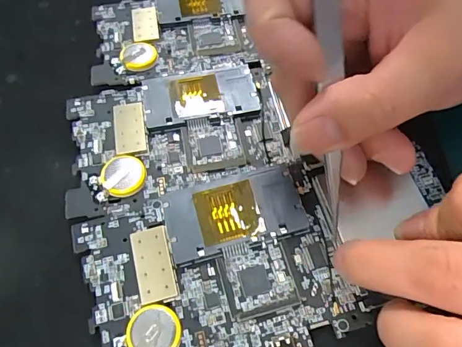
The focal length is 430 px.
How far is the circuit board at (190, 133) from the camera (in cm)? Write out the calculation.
Opposite edges: (64, 209), (289, 152)
Real span ≈ 11.3 cm
Span in the image = √((289 − 64)² + (209 − 152)²) = 232 px
Distance from the camera = focal length × real span / span in the image = 430 × 11.3 / 232 = 20.9 cm
